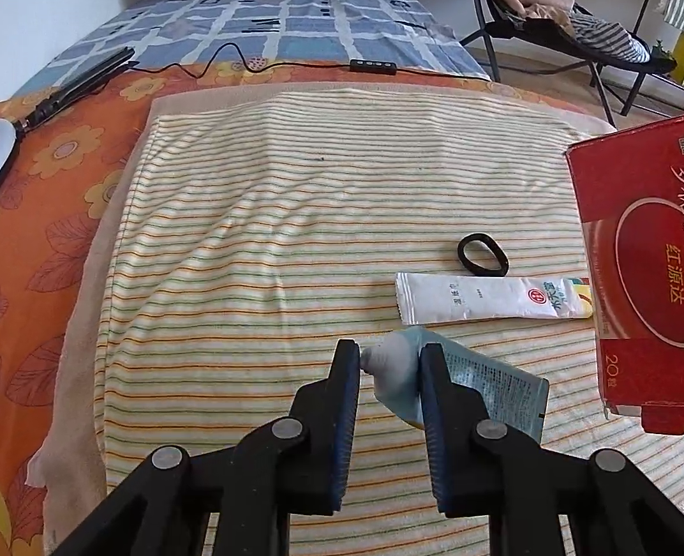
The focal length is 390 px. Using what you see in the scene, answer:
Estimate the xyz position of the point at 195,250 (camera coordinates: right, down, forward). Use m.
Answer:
(-0.104, -0.018, 0.265)

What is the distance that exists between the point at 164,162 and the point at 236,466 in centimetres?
33.0

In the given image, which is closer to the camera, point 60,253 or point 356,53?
point 60,253

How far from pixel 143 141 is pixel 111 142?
2.41 inches

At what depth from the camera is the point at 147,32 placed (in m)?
0.678

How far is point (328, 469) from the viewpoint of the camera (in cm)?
7.1

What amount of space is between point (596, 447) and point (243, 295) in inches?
9.66

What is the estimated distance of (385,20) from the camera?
0.805m

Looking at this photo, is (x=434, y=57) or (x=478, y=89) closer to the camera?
(x=478, y=89)

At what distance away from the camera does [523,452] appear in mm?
66

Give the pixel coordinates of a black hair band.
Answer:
(482,255)

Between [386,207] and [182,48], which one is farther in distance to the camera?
[182,48]

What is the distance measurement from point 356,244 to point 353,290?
0.040 meters

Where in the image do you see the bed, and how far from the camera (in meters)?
[271, 23], 0.727 meters

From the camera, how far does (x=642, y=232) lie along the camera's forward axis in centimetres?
13.5

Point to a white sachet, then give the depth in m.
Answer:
(487, 296), 0.245 m

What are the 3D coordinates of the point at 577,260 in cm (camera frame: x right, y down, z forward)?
(19.8, -1.3, 29.0)

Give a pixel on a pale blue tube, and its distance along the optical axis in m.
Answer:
[395, 372], 0.112 m

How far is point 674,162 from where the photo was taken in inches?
4.62

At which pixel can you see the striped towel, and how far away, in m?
(283, 208), 0.295 m

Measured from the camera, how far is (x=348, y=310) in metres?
0.246

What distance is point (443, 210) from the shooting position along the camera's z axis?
0.308 metres
